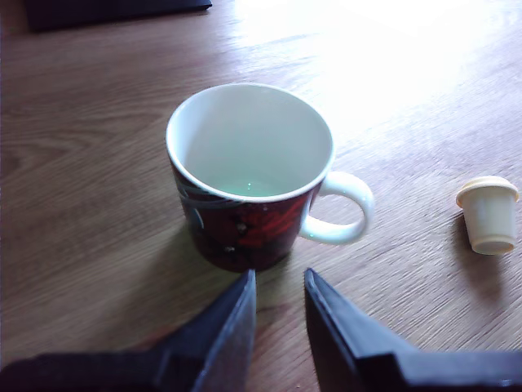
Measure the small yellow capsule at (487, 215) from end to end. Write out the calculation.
True size ≈ 5.1 cm
Opposite edges: (487, 175), (487, 255)
Size in the image = 255 − 175 = 80 px
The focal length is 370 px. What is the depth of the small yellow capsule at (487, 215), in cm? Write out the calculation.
Depth = focal length × true size ÷ size in the image = 370 × 5.1 ÷ 80 = 23.6 cm
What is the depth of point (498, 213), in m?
0.23
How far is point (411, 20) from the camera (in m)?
0.45
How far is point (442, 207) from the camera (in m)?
0.27
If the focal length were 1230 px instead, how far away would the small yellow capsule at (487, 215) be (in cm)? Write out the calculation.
Depth = focal length × true size ÷ size in the image = 1230 × 5.1 ÷ 80 = 78.4 cm
